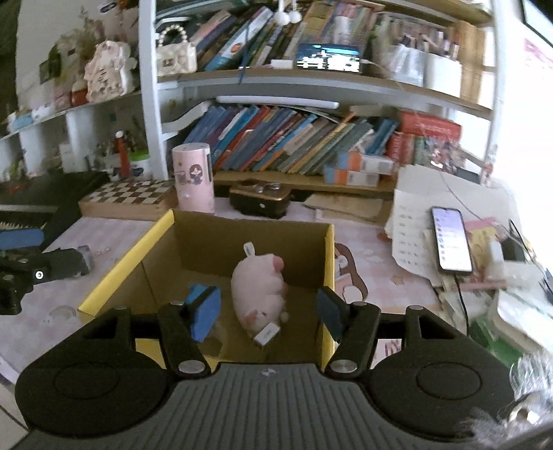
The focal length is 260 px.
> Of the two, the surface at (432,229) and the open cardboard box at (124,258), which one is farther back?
That's the surface at (432,229).
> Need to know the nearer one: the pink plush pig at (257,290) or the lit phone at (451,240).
Closer: the pink plush pig
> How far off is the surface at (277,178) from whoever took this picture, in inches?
I'd say 27.0 inches.
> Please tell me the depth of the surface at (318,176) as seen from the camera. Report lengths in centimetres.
Somewhere near 69.6 centimetres.
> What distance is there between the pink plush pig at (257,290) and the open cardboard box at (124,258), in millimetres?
Roughly 163 millimetres.
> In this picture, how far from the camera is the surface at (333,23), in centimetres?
About 46.9 centimetres from the camera.
